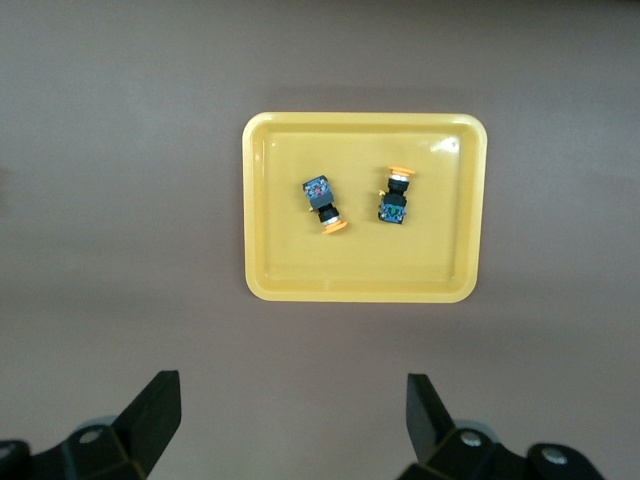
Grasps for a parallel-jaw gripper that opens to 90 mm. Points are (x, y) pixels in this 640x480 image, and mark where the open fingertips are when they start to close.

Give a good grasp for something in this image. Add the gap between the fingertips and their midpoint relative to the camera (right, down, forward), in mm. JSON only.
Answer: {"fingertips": [[307, 211], [341, 196]], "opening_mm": 53, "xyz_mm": [2, -54, 555]}

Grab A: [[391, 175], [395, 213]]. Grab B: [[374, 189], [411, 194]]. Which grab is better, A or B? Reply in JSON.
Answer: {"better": "B", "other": "too_narrow"}

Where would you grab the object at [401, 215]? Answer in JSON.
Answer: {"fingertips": [[375, 189], [411, 199]]}

